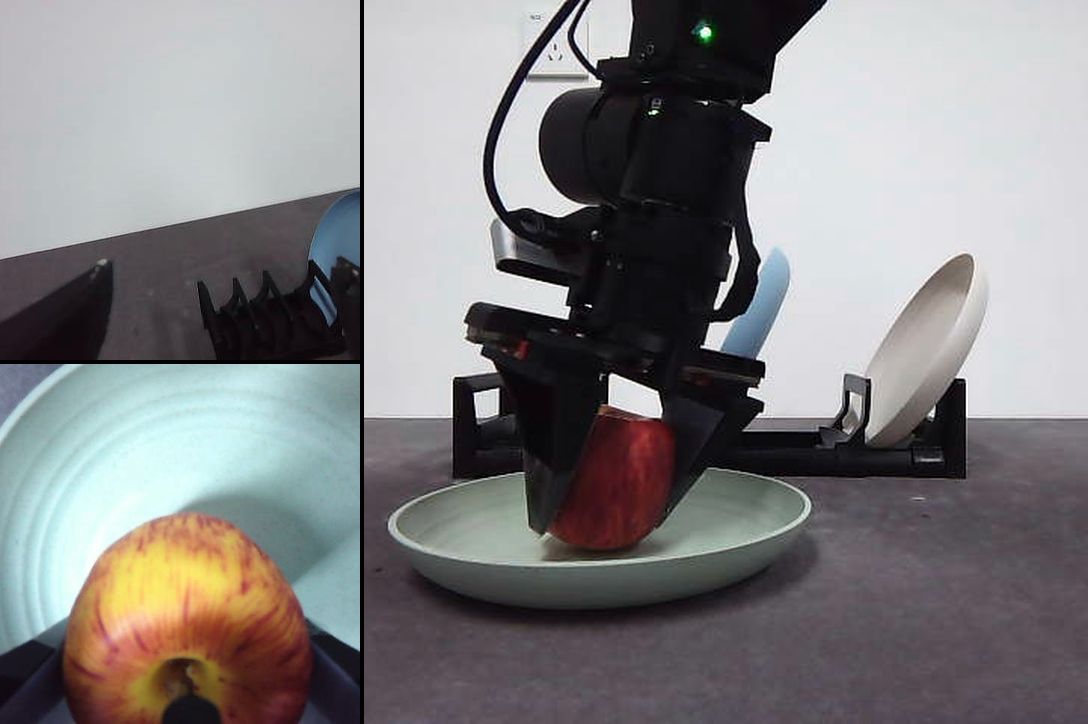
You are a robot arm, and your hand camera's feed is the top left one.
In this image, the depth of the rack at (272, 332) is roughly 24.0 inches.
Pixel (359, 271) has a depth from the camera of 4.6 inches.
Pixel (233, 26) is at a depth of 32.6 inches.
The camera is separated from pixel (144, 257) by 33.2 inches.
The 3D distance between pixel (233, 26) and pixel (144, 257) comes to 17.9 inches.
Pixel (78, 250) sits 35.3 inches from the camera.
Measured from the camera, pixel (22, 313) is 3.9 inches away.
